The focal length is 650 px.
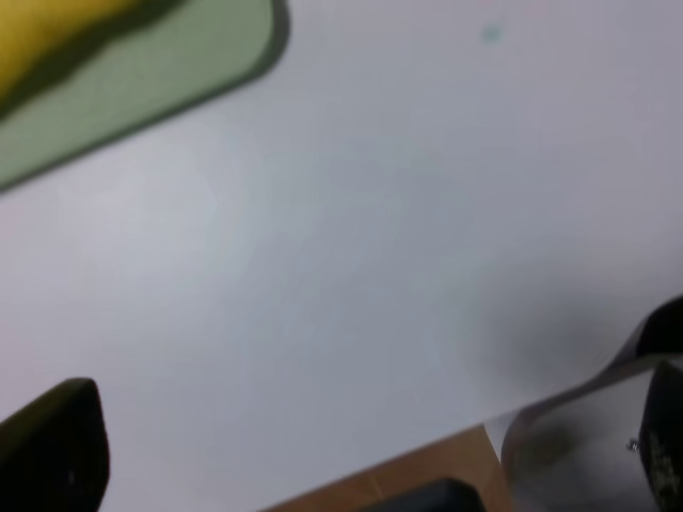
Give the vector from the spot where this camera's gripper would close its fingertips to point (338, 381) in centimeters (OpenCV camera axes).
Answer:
(-0.8, 3.8, 24.2)

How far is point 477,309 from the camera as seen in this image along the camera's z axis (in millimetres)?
358

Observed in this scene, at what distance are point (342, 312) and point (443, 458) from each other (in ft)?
0.33

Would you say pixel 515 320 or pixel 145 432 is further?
pixel 515 320

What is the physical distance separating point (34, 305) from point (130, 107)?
12.7 centimetres

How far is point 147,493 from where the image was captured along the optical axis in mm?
110

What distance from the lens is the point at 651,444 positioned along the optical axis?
9.6 cm

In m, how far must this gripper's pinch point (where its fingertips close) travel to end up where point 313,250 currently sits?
0.24

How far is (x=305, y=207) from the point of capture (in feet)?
1.19

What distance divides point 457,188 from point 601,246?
0.08 metres

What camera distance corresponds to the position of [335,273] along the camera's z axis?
1.191 ft

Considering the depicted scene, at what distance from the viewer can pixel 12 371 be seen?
379 mm

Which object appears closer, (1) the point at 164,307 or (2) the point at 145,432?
(2) the point at 145,432

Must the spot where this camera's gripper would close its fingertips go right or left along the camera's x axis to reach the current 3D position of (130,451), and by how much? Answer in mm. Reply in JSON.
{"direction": "left", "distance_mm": 38}

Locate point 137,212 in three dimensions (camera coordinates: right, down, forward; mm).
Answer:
(-119, -27, 369)

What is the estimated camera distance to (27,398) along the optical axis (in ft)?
1.25

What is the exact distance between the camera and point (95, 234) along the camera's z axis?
37.1 centimetres

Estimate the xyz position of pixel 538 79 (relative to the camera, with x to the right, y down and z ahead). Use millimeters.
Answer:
(103, -97, 350)

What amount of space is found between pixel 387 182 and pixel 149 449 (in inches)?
10.42

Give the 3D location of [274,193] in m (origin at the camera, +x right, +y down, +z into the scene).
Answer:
(-0.041, -0.037, 0.363)

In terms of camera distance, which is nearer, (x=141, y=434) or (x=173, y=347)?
(x=141, y=434)

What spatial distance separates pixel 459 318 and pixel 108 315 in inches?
7.85

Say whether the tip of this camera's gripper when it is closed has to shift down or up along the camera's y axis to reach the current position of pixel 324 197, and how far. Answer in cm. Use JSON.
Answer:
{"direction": "up", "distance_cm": 6.5}

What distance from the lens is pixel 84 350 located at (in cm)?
37.5

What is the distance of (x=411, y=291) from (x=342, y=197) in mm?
65
